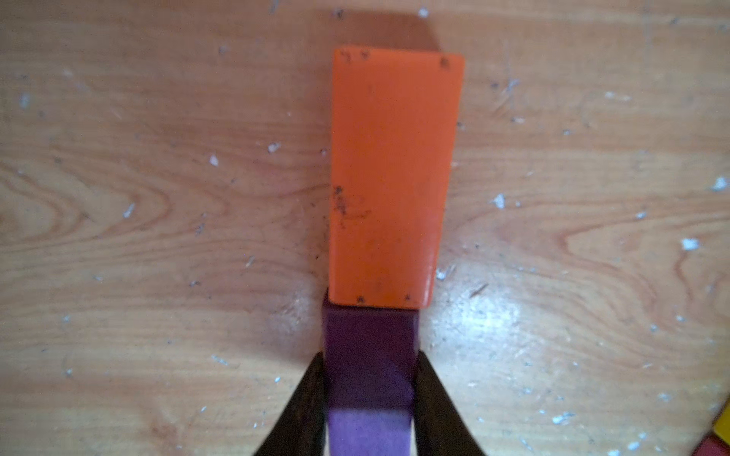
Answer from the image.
Relative to where the gripper currently aims, the purple block @ (371,338) lies 0.0 cm right and 2.5 cm up.
The left/right displacement of the orange block @ (394,273) relative to the tool tip is 0.7 cm right.
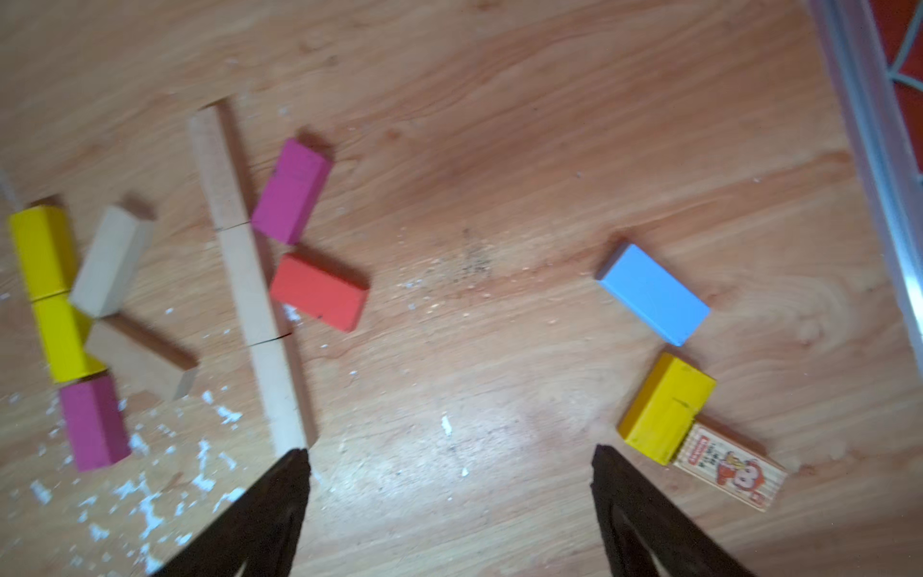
Relative to where the gripper currently aims, the light blue block @ (632,277) lies 11.0 cm right and 0.1 cm up.
The left/right displacement of the red block @ (322,295) relative to the tool tip is 8.9 cm left.
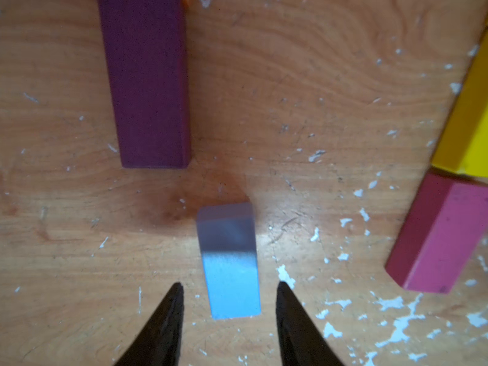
Relative to where the gripper currently aims, the magenta block @ (454,206) lies 11.1 cm right and 3.0 cm up.
The left/right displacement of the purple block @ (143,27) relative to the tool tip is 3.1 cm left.
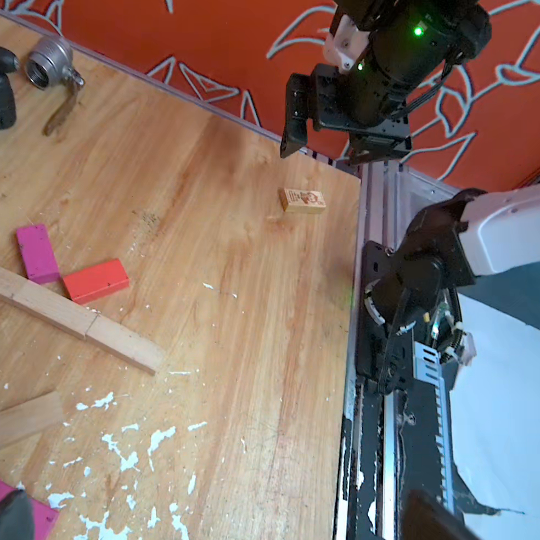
The left/right displacement of the orange block @ (88,285) relative to the tool tip is 13.1 cm left.
